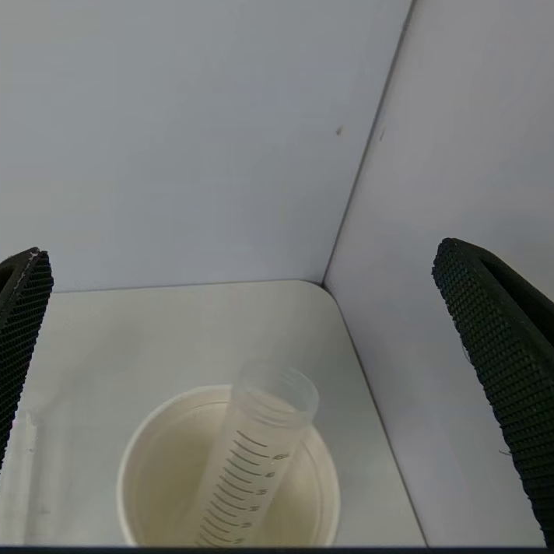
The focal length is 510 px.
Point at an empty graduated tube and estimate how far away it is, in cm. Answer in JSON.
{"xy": [258, 454], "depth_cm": 19.3}
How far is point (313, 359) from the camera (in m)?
0.325
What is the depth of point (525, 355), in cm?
8.8
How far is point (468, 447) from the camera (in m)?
0.218
